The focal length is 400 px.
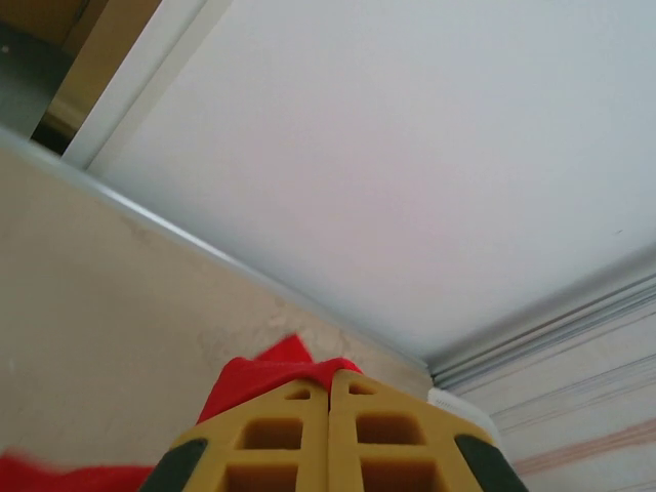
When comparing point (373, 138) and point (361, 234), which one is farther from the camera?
point (361, 234)

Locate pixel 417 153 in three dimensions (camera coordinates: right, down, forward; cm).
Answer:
(15.5, -14.9, 66.0)

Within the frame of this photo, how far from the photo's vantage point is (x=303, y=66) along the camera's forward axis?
21.78 inches

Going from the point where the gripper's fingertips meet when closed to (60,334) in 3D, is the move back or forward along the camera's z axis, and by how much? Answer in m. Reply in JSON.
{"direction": "forward", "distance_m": 0.337}

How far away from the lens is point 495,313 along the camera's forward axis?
1.00 m

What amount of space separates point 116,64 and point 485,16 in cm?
49.5

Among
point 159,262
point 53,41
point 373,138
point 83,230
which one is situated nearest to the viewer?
point 83,230

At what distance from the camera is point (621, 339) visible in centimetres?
82.4

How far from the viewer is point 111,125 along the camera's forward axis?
59.6 centimetres

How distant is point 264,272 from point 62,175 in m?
0.41

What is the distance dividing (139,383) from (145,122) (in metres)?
0.38

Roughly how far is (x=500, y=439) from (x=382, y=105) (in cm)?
77.9

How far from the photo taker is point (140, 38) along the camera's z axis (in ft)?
1.69

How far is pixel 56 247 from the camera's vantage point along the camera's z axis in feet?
1.57

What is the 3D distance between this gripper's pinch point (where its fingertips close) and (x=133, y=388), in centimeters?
44.4

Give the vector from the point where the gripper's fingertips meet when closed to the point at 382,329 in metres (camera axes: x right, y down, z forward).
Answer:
(0.149, 0.184, 0.920)

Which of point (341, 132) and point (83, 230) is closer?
point (83, 230)

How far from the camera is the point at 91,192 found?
0.56 m

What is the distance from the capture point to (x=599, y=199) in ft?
2.47

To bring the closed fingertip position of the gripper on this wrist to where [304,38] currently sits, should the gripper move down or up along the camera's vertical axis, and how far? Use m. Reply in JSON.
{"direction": "up", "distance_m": 0.307}

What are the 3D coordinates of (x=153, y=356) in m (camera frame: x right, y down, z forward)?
(-0.213, 0.140, 0.495)

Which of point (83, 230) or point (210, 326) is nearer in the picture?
point (83, 230)

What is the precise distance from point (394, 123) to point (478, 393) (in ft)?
2.35

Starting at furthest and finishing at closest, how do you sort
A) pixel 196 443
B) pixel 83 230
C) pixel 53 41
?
pixel 53 41, pixel 83 230, pixel 196 443

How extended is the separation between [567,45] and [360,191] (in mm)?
367

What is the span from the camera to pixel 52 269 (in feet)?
1.52

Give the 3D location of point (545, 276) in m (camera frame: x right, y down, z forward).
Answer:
(0.508, 0.075, 0.909)
